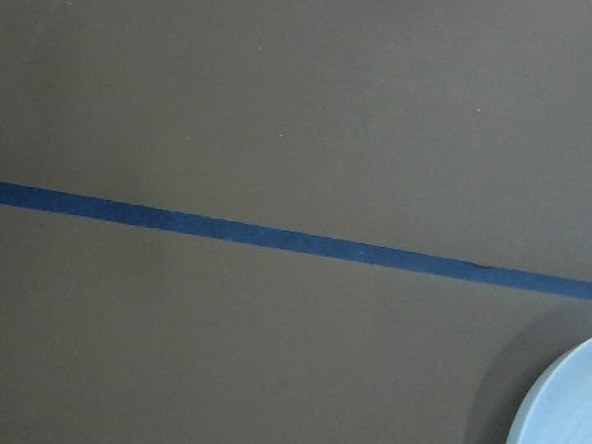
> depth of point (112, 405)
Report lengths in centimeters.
Point (112, 405) sits about 25.6cm away.
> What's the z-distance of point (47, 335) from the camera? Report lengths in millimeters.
Maybe 252mm.
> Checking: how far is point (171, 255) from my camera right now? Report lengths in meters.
About 0.272m from the camera.
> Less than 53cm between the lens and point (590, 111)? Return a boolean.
True
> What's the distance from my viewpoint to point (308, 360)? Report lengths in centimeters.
Roughly 28.4cm.
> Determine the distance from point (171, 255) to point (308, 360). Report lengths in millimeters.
About 82mm apart.
